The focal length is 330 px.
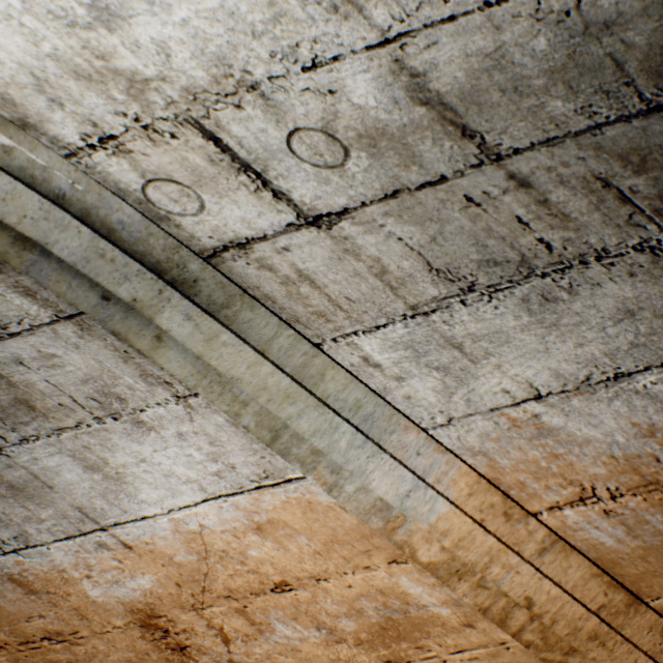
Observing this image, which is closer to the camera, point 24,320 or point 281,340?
point 281,340

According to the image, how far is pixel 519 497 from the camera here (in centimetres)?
80

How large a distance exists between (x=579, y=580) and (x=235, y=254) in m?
1.10

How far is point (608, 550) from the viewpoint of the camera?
31.3 inches

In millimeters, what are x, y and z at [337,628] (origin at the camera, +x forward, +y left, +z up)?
(856, -15, -767)

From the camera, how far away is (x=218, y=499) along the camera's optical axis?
847 millimetres

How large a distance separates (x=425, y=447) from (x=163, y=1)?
99 centimetres

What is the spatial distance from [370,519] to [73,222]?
0.93 m

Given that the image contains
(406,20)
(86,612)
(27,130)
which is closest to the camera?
(406,20)

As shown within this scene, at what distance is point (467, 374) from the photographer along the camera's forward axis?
0.78m

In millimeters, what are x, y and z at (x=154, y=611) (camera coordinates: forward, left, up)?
(885, 471, -748)

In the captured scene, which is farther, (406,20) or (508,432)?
(508,432)

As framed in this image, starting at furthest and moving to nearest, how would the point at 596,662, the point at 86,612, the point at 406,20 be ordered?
the point at 86,612 → the point at 596,662 → the point at 406,20

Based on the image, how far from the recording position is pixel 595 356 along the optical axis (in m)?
0.76

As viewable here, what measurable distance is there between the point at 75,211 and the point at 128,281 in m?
0.18

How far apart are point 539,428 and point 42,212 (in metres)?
1.19

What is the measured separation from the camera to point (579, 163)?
0.72m

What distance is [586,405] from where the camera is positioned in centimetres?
77

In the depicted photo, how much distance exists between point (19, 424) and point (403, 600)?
109 cm

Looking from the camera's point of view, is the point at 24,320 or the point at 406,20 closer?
the point at 406,20

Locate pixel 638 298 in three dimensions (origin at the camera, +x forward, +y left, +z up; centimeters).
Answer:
(74, -69, 7)

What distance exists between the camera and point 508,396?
0.78 metres

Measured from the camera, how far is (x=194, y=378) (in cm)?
78
